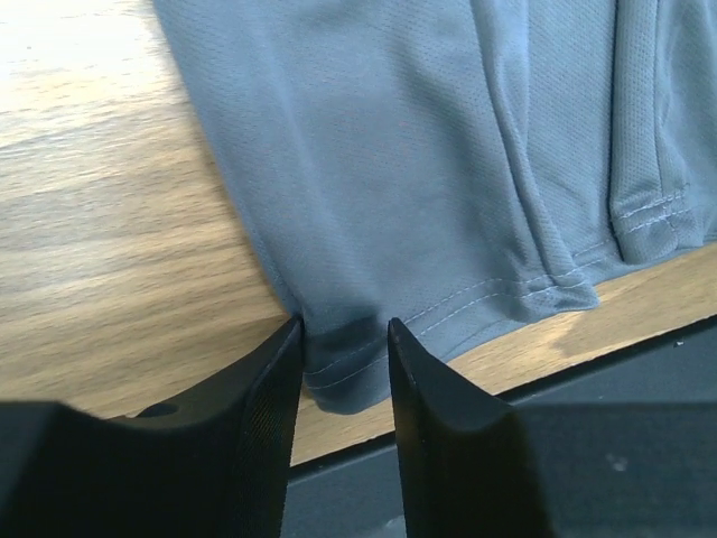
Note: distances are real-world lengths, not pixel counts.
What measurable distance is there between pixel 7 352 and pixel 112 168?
62mm

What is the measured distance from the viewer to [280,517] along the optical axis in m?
0.107

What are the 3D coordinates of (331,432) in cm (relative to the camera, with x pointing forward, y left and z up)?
(17.1, 1.2, -6.2)

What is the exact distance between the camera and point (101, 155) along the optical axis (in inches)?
4.62

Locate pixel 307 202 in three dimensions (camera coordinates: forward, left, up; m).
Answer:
(0.138, 0.017, 0.023)

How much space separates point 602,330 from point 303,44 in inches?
6.95

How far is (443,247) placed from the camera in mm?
160

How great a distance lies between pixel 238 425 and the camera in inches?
2.80

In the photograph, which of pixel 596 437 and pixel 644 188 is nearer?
pixel 596 437

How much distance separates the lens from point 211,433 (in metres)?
0.060

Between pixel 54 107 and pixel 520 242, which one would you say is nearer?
pixel 54 107

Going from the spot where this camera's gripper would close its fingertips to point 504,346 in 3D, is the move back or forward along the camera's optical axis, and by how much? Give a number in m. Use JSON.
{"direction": "forward", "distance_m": 0.037}

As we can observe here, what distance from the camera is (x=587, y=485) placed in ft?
0.097

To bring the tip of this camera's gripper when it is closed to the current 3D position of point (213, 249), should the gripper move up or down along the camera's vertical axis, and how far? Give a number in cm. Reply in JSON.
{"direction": "up", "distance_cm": 2.6}

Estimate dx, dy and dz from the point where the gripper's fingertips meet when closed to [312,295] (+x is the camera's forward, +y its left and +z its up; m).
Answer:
(-0.004, 0.010, 0.012)

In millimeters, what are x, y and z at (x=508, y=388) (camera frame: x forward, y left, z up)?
(195, -65, -51)

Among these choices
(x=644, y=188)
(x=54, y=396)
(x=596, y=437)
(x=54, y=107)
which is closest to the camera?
(x=596, y=437)

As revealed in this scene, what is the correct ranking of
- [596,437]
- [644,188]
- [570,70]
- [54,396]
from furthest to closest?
[644,188]
[570,70]
[54,396]
[596,437]

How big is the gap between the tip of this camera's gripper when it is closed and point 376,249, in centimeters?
3.0

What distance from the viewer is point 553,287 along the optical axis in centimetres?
17.1

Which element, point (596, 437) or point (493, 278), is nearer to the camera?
point (596, 437)

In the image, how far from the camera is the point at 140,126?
118mm

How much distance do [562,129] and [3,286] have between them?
0.610ft

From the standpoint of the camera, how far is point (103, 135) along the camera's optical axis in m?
0.116

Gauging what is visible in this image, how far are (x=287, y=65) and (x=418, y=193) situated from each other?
0.058 metres

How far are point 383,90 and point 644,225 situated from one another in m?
0.122

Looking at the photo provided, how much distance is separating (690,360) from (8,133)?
11.81 inches
